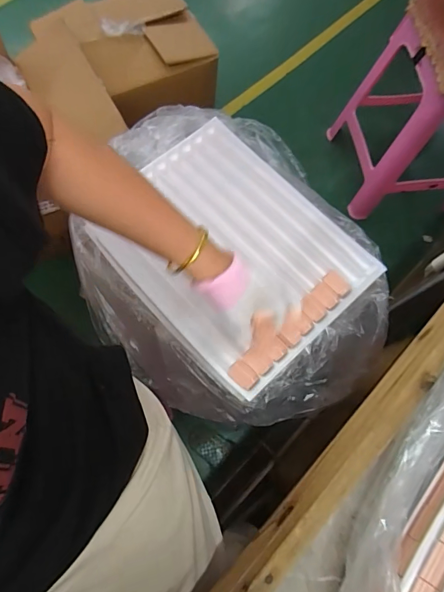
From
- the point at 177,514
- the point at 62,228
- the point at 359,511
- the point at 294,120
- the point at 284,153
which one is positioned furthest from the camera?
the point at 294,120

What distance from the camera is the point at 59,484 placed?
288mm

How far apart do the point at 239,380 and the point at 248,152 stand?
39.5cm

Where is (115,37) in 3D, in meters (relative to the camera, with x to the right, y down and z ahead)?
(-0.285, -0.677, 1.005)

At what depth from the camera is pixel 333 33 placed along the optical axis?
4.977 feet

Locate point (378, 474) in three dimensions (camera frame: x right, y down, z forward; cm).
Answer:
(14.7, 17.1, 37.7)

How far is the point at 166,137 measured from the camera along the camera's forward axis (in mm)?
710

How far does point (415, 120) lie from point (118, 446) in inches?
38.96

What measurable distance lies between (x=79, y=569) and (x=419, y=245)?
4.013 ft

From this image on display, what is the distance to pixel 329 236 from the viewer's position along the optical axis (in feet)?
2.115

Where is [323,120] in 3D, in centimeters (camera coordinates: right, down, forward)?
(33.9, -60.2, 135.8)

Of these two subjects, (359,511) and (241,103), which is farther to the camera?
(241,103)

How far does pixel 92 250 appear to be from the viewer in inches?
26.21

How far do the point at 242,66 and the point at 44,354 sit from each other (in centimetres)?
178.9

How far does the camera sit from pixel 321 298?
1.922ft

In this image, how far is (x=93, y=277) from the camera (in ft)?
2.100

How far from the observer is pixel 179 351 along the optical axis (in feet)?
1.904

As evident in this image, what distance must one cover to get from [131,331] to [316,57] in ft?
4.379

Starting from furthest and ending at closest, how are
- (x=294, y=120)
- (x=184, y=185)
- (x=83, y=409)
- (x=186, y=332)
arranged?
(x=294, y=120) > (x=184, y=185) > (x=186, y=332) > (x=83, y=409)

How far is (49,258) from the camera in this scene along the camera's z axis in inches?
41.04

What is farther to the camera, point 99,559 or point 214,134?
point 214,134

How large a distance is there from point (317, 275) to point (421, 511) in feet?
1.157

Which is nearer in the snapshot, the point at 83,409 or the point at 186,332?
the point at 83,409
